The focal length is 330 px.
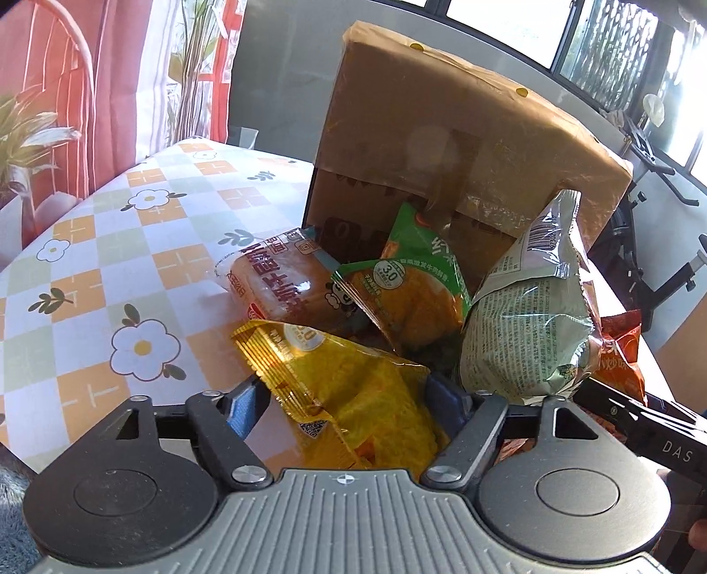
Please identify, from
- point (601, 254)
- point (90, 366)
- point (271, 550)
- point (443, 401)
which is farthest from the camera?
point (601, 254)

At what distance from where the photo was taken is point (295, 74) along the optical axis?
1184 millimetres

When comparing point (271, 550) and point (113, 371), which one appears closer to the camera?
point (271, 550)

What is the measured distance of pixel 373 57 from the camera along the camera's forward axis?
0.20 meters

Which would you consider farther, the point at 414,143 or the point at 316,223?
the point at 316,223

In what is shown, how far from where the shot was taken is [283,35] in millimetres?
1052

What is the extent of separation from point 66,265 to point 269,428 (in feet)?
0.83

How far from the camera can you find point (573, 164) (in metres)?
0.22

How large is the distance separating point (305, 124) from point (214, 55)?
2.825 ft

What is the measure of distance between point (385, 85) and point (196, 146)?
42.4 centimetres

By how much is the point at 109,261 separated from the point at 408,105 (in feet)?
0.97

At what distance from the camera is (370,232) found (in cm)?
30.3

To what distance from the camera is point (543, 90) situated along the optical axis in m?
1.18

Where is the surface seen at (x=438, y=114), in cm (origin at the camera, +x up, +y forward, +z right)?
(14.5, 22.1, 7.2)

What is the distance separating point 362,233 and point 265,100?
1.32 metres

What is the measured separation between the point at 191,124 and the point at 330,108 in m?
0.52

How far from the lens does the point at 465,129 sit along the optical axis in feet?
0.74

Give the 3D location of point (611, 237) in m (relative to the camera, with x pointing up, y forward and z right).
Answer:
(0.312, 1.231, 1.323)

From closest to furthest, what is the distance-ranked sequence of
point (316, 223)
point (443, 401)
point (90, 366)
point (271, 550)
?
point (271, 550)
point (443, 401)
point (90, 366)
point (316, 223)

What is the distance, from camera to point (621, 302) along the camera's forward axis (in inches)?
44.45

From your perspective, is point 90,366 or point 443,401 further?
point 90,366

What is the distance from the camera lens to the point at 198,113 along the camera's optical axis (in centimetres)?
58.7

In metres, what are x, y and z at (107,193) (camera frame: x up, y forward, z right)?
(0.139, 0.331, -0.310)
